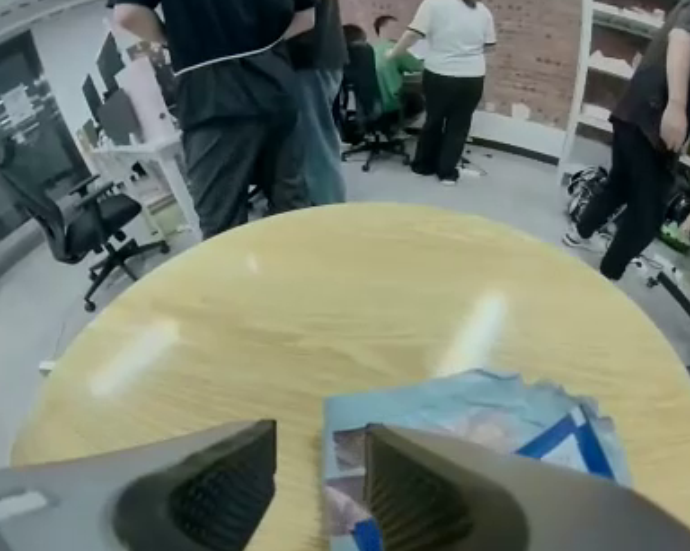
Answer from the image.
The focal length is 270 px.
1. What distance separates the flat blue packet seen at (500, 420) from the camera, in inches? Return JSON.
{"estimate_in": 5.1}
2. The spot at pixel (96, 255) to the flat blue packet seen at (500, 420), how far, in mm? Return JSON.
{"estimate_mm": 2674}
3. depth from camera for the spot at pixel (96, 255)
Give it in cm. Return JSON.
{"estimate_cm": 172.6}
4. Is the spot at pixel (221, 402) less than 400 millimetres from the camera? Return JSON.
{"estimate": true}
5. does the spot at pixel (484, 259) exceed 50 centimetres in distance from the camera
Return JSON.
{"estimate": false}
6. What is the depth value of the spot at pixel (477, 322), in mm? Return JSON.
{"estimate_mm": 197}
